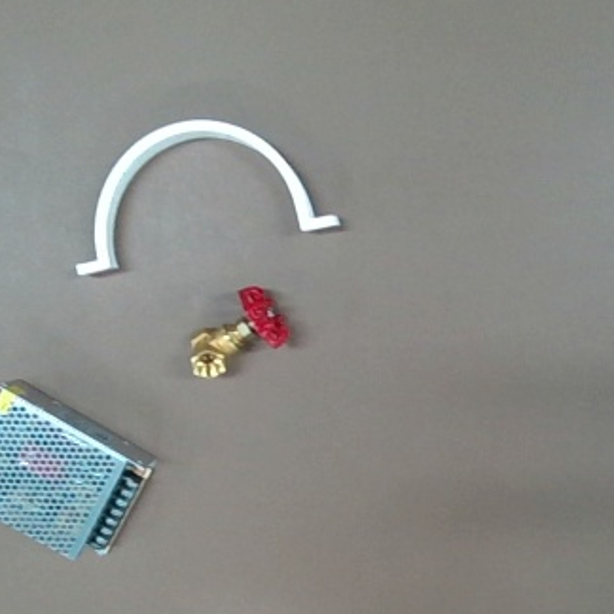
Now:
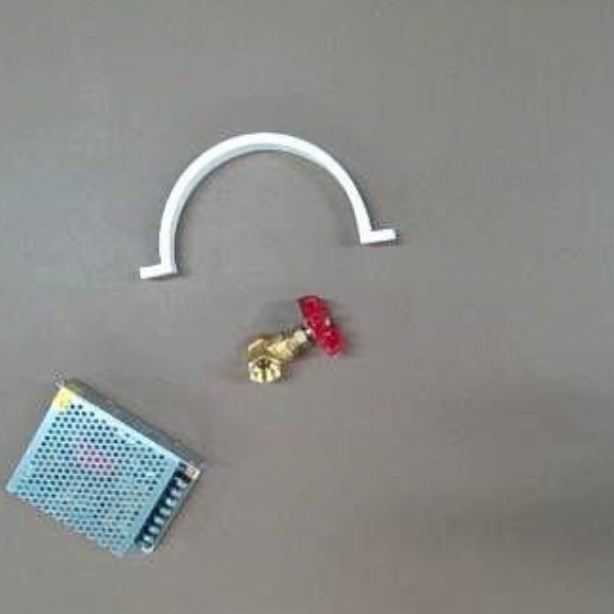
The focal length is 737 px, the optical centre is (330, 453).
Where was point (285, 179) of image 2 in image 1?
[222, 167]
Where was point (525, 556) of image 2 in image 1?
[487, 546]
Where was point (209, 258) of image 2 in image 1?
[148, 252]
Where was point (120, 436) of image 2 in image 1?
[65, 437]
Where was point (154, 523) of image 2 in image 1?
[106, 525]
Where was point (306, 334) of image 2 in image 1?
[249, 327]
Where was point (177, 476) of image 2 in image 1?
[126, 476]
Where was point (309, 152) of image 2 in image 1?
[246, 139]
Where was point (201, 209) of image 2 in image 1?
[138, 201]
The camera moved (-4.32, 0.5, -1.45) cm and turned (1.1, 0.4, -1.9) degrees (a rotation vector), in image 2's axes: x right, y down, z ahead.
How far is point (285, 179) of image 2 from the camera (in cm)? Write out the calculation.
Same point in image 1: (222, 167)
Lens distortion: small
Corrected for the turn = (222, 167) rotated by (-1.1, -0.4, 1.9) degrees = (227, 179)
Disparity in x = 227 - 285 = -58 px
Pixels from centre = 227 - 330 = -103 px
Depth = (focal length * move right - pixels from centre * move ahead) / disparity = (737 * (-4.32) - (-103) * (-1.45)) / (-58) = (-3183.84 - 149.35) / (-58) = -3333.19 / (-58) = 57.5 cm
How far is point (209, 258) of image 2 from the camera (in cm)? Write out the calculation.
Same point in image 1: (148, 252)
Lens distortion: small
Corrected for the turn = (148, 252) rotated by (-1.1, -0.4, 1.9) degrees = (150, 261)
Disparity in x = 150 - 209 = -59 px
Pixels from centre = 150 - 330 = -180 px
Depth = (focal length * move right - pixels from centre * move ahead) / disparity = (737 * (-4.32) - (-180) * (-1.45)) / (-59) = (-3183.84 - 261) / (-59) = -3444.84 / (-59) = 58.4 cm
